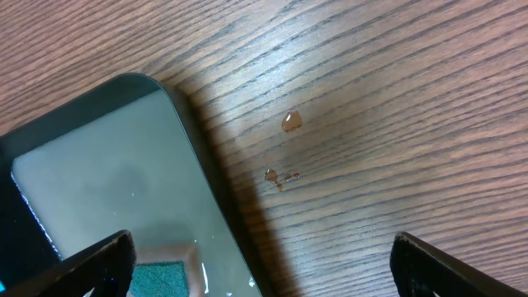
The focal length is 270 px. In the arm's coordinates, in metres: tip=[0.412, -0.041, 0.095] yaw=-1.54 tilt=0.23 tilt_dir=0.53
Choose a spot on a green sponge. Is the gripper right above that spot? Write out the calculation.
Green sponge: pixel (158, 277)
Spot straight below the gripper: (277, 164)
Error right in the picture ≈ -0.083 m
Error up in the picture ≈ -0.080 m
Picture right, in the arm's axes = (cos(yaw), sin(yaw)) = (cos(-1.54), sin(-1.54)) = (0.031, -1.000)
Picture up, in the arm's axes = (-sin(yaw), cos(yaw)) = (1.000, 0.031)
Move = error right × picture right + error up × picture up = -0.083 × (0.031, -1.000) + (-0.080) × (1.000, 0.031) = (-0.083, 0.081) m
New position = tip + move = (0.412, -0.041) + (-0.083, 0.081) = (0.329, 0.040) m
Distance to move = √((-0.083)² + 0.081²) = 0.116 m
Lined up (within 0.02 m)? 0.116 ≥ 0.02, so no
